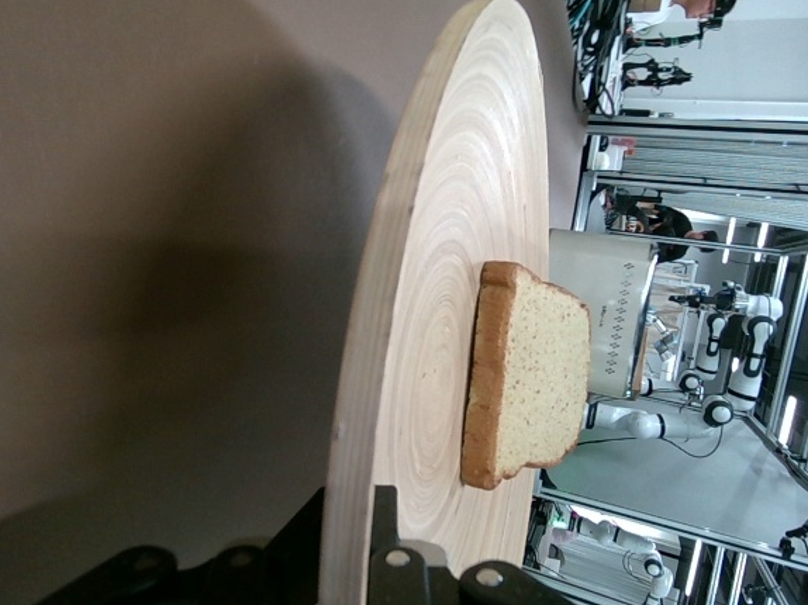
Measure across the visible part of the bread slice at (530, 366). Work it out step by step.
Real size ≈ 9.0 cm
Edges: (519, 470), (540, 281)
Apparent size = √((540 − 519)² + (470 − 281)²) = 190 px
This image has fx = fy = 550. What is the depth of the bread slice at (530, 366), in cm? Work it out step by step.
Distance = focal length × real size ÷ apparent size = 550 × 9.0 ÷ 190 = 26.1 cm
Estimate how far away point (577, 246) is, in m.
0.838
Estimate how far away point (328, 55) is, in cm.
23.6
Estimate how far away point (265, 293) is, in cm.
21.9
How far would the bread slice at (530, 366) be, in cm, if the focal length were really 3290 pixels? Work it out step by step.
Distance = focal length × real size ÷ apparent size = 3290 × 9.0 ÷ 190 = 155.8 cm
